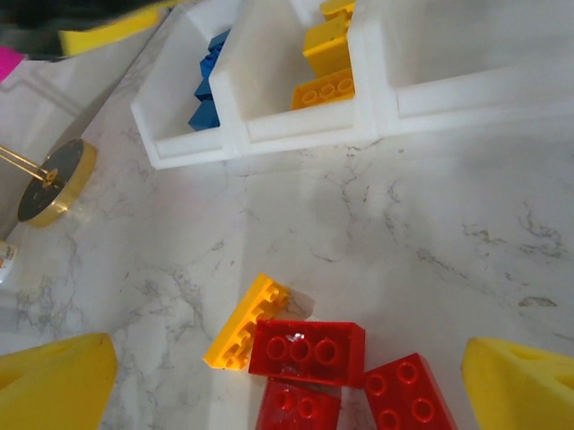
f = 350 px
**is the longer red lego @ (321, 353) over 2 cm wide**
yes

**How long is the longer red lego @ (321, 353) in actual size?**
6.7 cm.

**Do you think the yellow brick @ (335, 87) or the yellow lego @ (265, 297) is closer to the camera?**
Going with the yellow lego.

